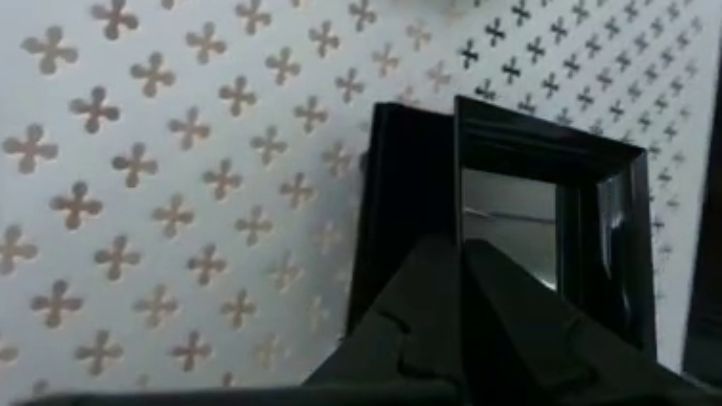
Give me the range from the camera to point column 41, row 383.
0.105 metres.
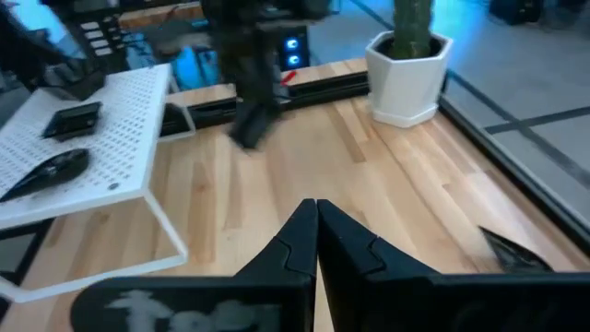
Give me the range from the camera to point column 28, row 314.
0.380 metres.
